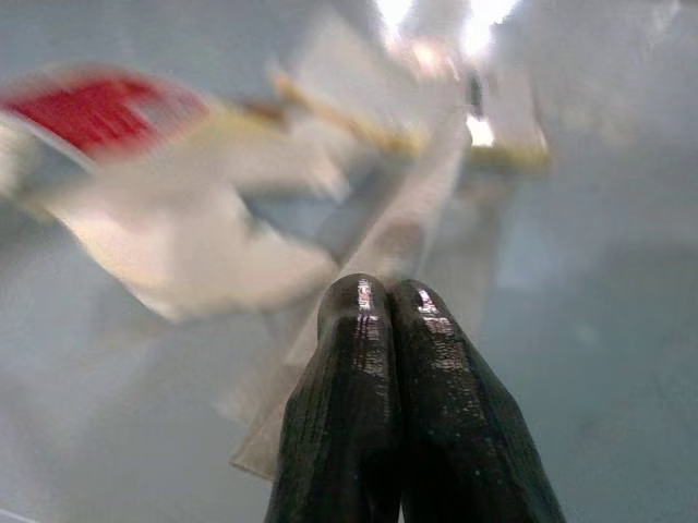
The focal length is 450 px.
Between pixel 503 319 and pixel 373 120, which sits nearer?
pixel 503 319

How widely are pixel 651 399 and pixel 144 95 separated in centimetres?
29.1

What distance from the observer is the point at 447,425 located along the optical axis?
5.9cm

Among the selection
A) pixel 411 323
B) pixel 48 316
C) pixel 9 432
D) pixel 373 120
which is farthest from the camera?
pixel 373 120

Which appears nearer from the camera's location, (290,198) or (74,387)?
(74,387)

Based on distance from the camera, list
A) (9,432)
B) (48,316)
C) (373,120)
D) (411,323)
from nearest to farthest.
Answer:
(411,323) < (9,432) < (48,316) < (373,120)

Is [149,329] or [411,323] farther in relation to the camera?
[149,329]

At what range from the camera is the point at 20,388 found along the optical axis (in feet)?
0.459

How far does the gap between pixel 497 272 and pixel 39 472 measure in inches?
6.58

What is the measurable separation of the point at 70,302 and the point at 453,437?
158 millimetres

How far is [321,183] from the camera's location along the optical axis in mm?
216

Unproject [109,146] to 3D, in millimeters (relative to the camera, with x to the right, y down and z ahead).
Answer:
(-120, -55, 216)

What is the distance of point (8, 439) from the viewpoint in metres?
0.128

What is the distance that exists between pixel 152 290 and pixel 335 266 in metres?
0.069

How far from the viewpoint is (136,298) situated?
6.47 inches

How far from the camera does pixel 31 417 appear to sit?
13.3 centimetres

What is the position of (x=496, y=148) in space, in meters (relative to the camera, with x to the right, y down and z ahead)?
(0.079, -0.061, 0.246)

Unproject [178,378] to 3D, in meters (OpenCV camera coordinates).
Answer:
(-0.056, 0.039, 0.142)

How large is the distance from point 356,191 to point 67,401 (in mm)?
143

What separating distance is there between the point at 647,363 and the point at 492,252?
2.72 inches

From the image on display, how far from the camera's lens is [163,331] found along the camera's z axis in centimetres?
15.4

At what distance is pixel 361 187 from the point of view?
219mm

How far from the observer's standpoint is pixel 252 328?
0.155 m
